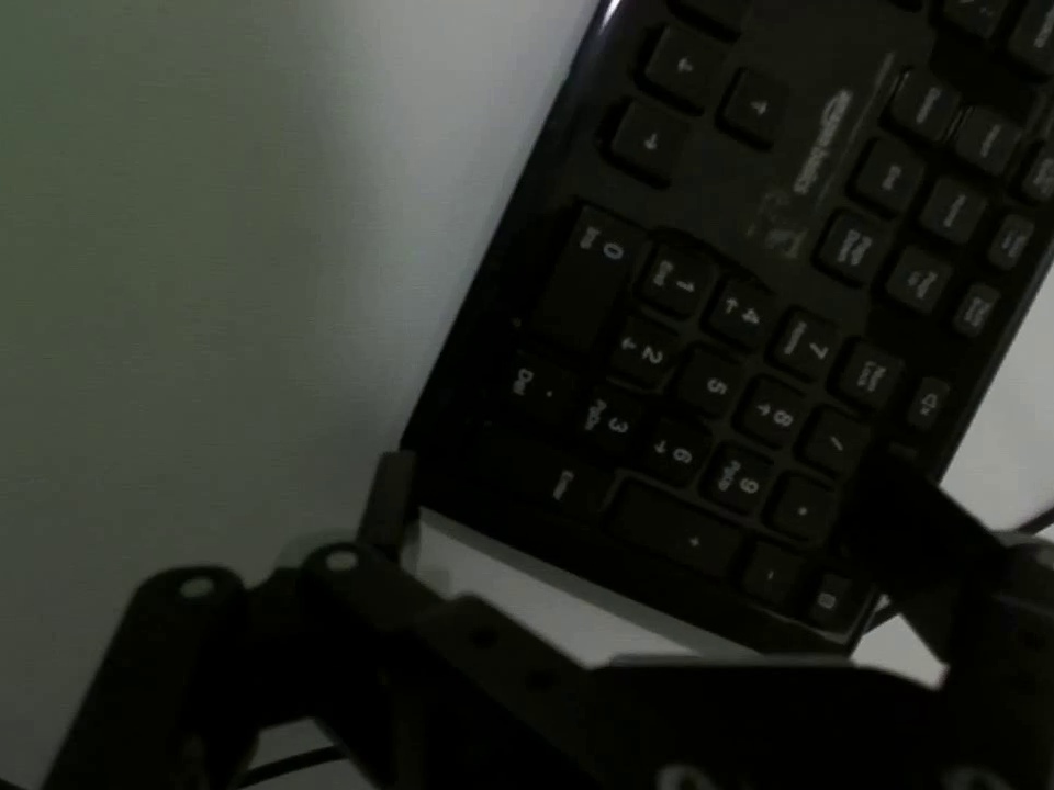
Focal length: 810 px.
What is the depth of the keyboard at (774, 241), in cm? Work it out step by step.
Physical size ≈ 13.4 cm
Opposite edges: (540, 134), (1006, 348)
Size in pixels = √((1006 − 540)² + (348 − 134)²) = 513 px
Depth = focal length × physical size / size in pixels = 810 × 13.4 / 513 = 21.2 cm
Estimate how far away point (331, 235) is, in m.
0.196
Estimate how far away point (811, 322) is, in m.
0.201
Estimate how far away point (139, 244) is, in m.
0.189
